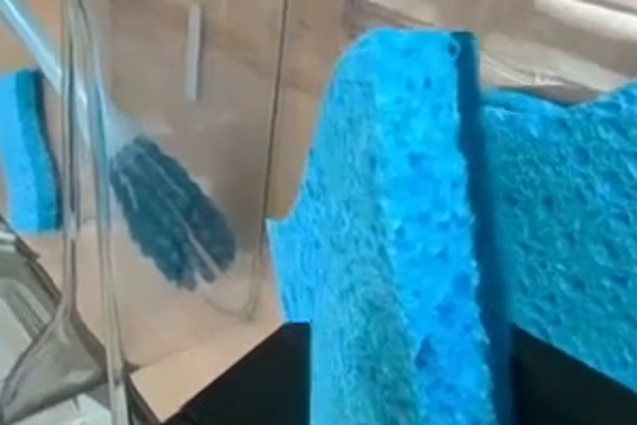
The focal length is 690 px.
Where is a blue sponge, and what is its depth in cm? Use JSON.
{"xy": [18, 105], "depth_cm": 43.5}
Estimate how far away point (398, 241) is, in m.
0.083
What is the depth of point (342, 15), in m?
0.224
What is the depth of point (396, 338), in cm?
8.5
